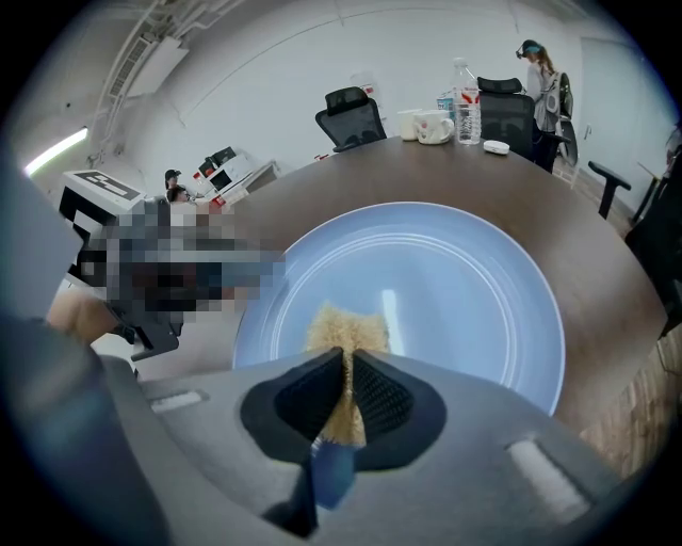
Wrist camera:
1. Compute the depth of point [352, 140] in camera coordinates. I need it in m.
around 1.132 m
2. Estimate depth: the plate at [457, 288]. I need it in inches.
around 4.7 in
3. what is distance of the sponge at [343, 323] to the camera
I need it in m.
around 0.130 m
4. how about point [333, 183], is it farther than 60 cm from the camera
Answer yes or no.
no
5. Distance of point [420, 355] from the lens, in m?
around 0.103 m
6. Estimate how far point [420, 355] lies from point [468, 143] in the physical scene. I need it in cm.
around 53.6 cm
